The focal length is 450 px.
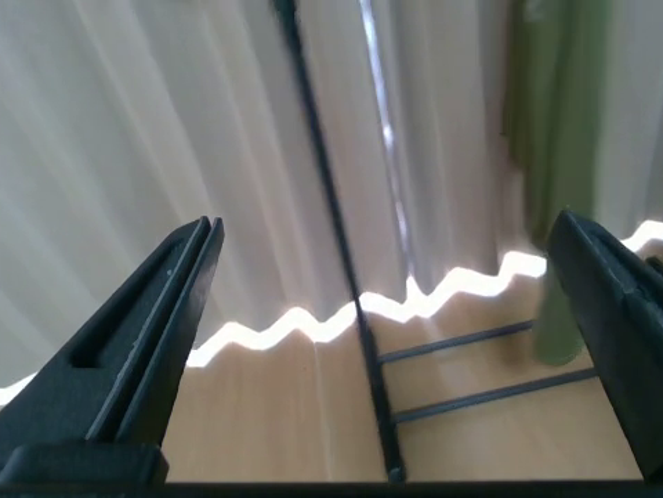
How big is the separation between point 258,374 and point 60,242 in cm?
56.4

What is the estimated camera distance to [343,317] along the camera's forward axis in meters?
1.198

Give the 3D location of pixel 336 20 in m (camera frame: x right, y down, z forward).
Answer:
(0.009, -0.410, 0.807)

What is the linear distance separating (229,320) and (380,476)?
532mm

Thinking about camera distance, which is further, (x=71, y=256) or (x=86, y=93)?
(x=71, y=256)

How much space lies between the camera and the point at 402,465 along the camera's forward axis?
0.900 meters

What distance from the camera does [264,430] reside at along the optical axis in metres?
1.069

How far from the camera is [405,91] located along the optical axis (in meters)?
0.885

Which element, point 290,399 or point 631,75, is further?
point 290,399

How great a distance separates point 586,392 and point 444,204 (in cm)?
51.4

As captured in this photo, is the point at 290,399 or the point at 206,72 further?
the point at 290,399

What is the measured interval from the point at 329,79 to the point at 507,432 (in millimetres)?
799

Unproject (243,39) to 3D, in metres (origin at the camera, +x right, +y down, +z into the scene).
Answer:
(-0.155, -0.372, 0.809)

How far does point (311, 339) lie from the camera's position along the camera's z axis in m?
1.238

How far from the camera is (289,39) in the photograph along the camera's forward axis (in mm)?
578

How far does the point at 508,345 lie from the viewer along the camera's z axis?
1.083 m

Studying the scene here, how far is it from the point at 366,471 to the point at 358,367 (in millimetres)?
262

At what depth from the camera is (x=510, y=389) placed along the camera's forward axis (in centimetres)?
99.1

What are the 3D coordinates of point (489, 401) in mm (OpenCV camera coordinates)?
(349, 337, 979)

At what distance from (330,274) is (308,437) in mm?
380

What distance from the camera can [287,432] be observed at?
3.448ft
